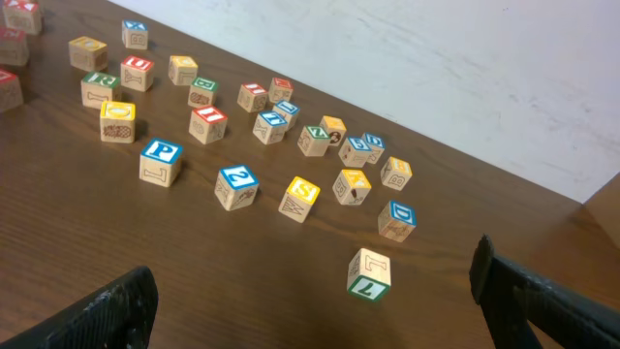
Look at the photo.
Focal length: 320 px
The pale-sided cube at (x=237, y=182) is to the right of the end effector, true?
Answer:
Nope
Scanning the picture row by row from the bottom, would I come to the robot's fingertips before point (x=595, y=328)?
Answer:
Nope
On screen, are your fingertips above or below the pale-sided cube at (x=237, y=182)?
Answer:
Below
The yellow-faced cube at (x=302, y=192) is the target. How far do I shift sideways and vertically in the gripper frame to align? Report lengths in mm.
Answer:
left: 6, down: 79
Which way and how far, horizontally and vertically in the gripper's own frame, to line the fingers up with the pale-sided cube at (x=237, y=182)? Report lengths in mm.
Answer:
left: 66, down: 60
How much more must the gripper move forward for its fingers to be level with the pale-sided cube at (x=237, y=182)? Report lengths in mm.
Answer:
194
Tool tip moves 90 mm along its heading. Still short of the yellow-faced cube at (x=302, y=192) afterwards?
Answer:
Yep
